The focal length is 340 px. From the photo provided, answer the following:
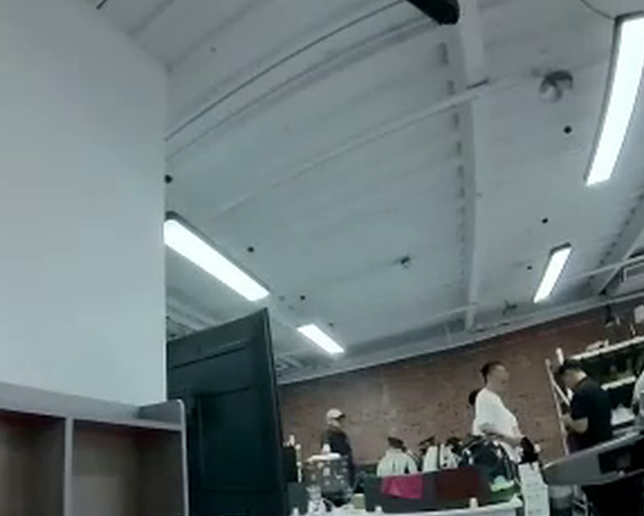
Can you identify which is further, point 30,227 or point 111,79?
point 111,79

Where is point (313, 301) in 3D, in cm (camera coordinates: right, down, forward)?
(-9.1, 49.1, 398.6)

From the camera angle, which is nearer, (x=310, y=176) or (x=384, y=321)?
(x=310, y=176)

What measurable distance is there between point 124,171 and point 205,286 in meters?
2.48

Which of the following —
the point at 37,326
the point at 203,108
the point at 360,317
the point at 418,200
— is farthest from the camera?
the point at 360,317

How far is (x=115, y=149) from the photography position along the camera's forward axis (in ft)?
2.88

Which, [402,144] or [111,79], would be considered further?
[402,144]

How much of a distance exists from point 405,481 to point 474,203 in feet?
6.65

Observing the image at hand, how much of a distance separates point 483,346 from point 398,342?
48.89 inches

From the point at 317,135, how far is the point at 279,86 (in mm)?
420

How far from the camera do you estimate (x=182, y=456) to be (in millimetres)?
519

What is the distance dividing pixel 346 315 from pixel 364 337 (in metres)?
0.83

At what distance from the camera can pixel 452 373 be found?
4.90 m

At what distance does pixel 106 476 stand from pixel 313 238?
2.64 metres

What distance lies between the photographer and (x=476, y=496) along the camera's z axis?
185.0cm

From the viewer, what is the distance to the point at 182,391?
1.07 metres

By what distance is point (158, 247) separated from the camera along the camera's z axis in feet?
2.94

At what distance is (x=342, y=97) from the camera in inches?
78.42

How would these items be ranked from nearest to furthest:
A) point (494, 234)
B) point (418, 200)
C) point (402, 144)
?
point (402, 144)
point (418, 200)
point (494, 234)

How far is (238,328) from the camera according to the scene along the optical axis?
1.16 metres

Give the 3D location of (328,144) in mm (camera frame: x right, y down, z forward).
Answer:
(61, -705, 2250)

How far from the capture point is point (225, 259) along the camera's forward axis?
7.079 feet

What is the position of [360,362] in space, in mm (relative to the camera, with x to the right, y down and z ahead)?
(611, 1494, 5044)
